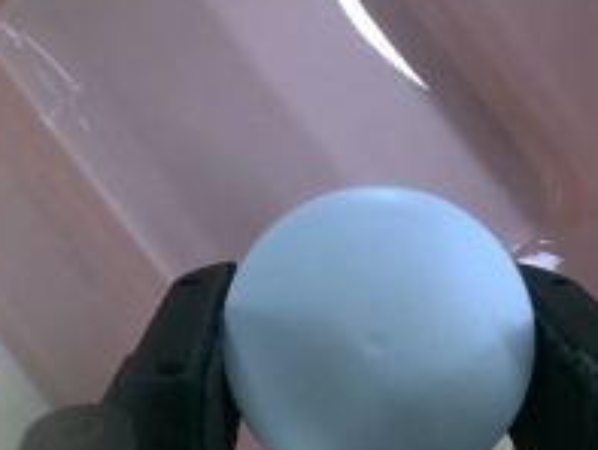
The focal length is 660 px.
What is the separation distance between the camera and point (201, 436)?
0.073 m

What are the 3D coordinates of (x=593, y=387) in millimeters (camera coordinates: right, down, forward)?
(33, 18, 71)

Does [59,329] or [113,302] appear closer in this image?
[59,329]

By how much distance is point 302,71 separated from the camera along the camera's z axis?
26.4cm

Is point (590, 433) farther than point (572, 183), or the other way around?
point (572, 183)

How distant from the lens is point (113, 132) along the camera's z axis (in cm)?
27.1

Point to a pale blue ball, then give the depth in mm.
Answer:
[380,360], 82 mm

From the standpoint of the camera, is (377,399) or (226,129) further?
(226,129)

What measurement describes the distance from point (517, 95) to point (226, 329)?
0.666 ft

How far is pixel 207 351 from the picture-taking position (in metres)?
0.081

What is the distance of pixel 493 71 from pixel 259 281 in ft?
0.655

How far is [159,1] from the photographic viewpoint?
0.880 feet

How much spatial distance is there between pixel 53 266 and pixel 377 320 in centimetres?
14.4

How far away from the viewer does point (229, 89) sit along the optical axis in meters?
0.267

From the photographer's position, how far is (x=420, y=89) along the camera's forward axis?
26.0cm

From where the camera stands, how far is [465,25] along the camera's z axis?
10.14 inches

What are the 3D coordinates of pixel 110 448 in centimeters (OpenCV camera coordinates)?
(-1.9, 2.3, 6.5)

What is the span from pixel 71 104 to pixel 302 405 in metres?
0.222
